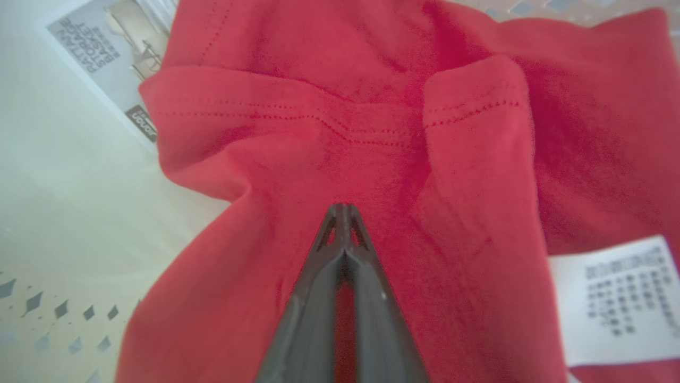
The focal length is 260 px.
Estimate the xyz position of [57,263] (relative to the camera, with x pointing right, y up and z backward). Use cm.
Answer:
(-15.5, -3.2, -13.4)

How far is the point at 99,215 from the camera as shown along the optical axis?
0.14 metres

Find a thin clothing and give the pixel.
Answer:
(372, 122)

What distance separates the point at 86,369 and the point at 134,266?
5.4 centimetres

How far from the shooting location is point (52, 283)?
0.442ft

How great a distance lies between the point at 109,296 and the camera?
0.14 metres

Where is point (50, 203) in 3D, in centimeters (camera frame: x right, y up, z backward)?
(-14.5, 0.0, -12.2)

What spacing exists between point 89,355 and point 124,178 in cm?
9.3

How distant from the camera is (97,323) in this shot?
13.5 centimetres

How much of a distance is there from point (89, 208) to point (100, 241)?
20 mm

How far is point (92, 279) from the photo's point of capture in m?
0.14

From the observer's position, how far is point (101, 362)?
0.12m

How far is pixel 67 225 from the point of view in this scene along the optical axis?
5.10 inches

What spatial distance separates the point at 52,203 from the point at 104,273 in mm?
47

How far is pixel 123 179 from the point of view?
0.13 meters
